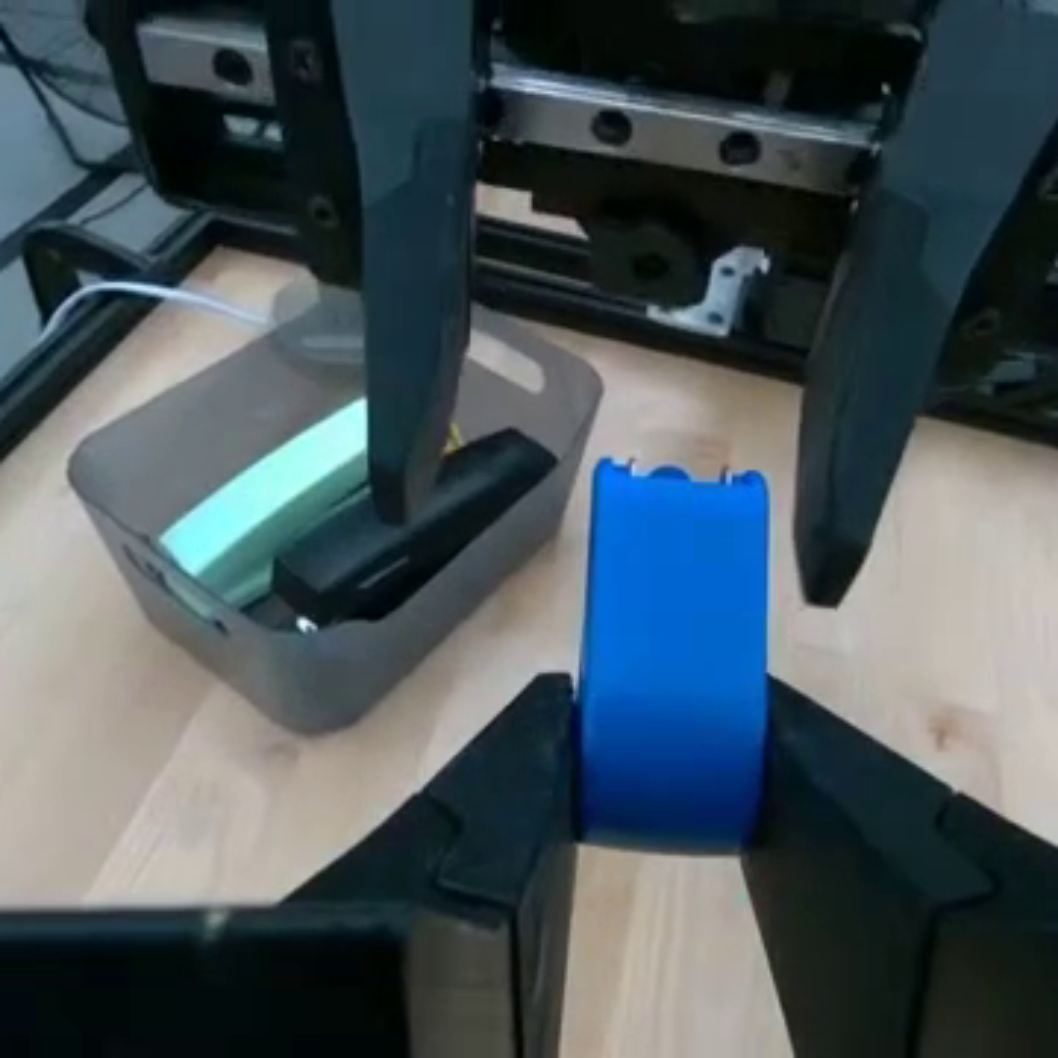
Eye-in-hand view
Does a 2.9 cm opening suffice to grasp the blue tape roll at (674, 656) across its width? yes
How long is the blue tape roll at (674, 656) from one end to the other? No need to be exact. 4 cm.
